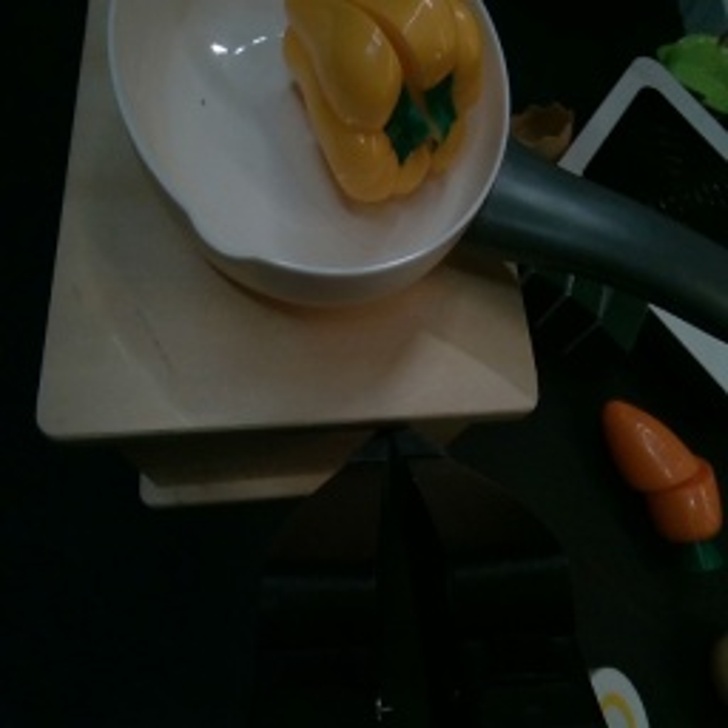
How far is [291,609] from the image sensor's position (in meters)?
0.07

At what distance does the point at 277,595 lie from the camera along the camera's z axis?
0.234 ft

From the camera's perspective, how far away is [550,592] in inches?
2.80

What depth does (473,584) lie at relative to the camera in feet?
0.23

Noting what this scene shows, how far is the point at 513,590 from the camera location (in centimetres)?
7.1

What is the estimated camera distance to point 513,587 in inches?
2.81

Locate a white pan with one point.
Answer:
[203, 172]

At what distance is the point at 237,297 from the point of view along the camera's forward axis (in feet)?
0.41
